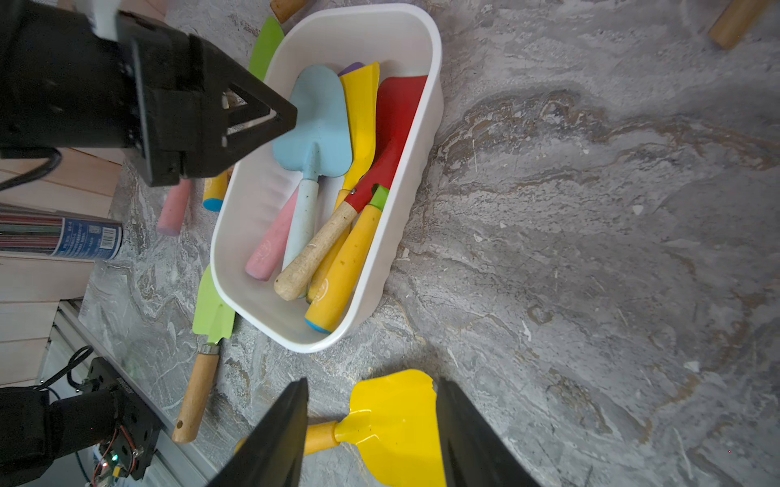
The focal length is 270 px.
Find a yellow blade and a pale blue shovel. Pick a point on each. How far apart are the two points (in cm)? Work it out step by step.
Yellow blade: at (358, 82), depth ≈ 23.5 cm
Pale blue shovel: at (313, 149), depth ≈ 25.3 cm
Offset in the image plane ≈ 6.5 cm
Depth offset = 25.3 − 23.5 = 1.8 cm
Straight-line distance = √(offset in the image plane² + depth offset²) = √(6.5² + 1.8²) = 6.7 cm
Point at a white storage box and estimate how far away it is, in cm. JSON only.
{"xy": [391, 33], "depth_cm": 21.1}
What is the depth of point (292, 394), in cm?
8.4
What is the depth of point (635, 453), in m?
0.158
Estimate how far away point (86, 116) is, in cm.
11.8
